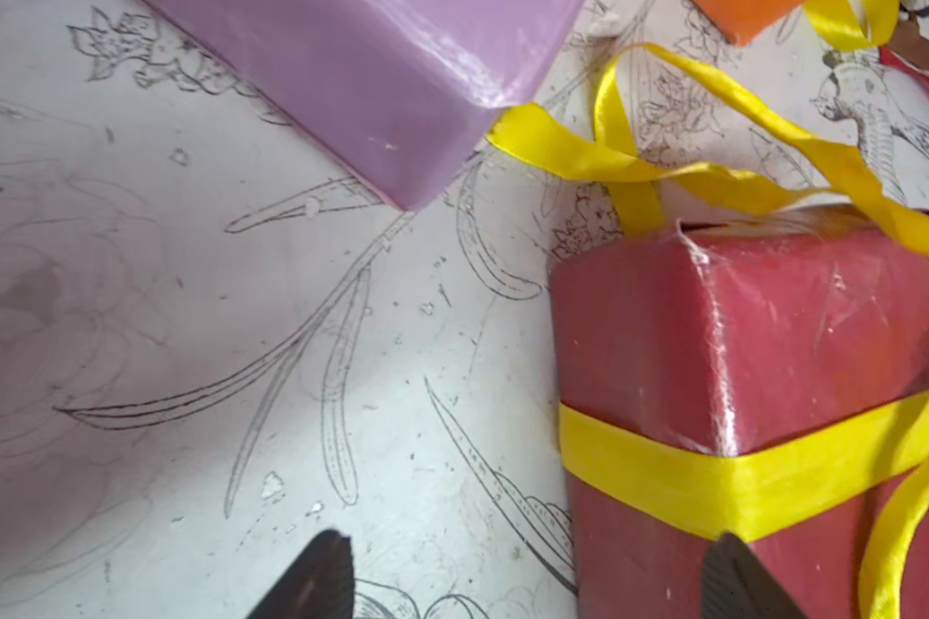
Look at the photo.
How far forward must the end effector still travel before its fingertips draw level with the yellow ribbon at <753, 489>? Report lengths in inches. 1.8
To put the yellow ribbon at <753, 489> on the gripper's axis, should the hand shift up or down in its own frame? down
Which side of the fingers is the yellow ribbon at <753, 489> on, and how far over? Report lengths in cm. right by 5.6
